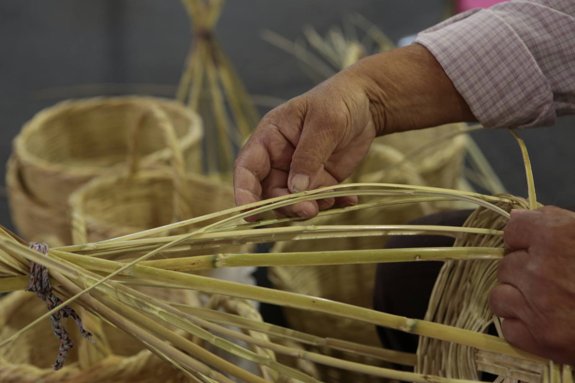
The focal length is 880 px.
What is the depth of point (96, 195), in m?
1.08
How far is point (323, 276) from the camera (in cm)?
107.9
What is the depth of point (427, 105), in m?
0.80
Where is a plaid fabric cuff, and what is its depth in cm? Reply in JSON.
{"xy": [492, 69], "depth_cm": 77.5}
